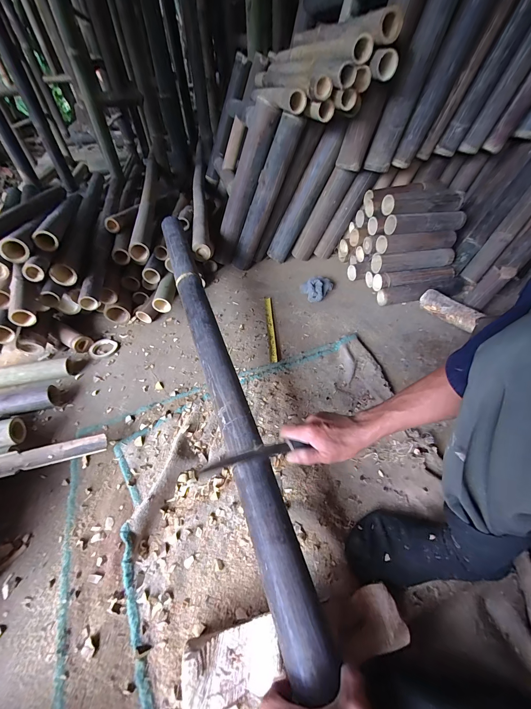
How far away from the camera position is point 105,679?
1.298ft

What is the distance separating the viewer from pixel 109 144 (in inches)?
52.37

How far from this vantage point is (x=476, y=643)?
0.400 metres

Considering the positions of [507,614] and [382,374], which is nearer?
[507,614]

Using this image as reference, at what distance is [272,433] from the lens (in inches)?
25.03

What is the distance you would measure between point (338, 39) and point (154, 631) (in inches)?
48.60

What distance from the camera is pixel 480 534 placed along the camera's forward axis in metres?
0.358

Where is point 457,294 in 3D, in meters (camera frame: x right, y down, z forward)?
(0.632, -0.195, 0.932)

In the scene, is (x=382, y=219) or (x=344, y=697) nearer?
(x=344, y=697)

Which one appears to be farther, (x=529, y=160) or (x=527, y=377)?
(x=529, y=160)

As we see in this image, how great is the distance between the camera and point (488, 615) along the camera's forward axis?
427 mm

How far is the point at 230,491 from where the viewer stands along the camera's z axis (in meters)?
0.554

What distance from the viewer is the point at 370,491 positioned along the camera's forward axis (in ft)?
1.814

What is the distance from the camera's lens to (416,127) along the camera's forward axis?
0.774 m

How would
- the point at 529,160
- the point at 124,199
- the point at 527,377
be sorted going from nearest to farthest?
the point at 527,377 < the point at 529,160 < the point at 124,199

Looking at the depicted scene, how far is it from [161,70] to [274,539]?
2416mm

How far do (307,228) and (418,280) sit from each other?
419 millimetres

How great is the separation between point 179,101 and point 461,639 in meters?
2.809

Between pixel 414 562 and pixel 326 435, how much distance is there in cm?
23.1

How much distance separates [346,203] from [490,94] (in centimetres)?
43.3

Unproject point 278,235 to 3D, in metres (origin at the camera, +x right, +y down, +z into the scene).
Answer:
(0.047, -0.438, 1.051)

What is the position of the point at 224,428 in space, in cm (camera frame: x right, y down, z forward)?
(-7.3, 13.3, 50.8)

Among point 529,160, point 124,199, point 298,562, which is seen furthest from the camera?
point 124,199
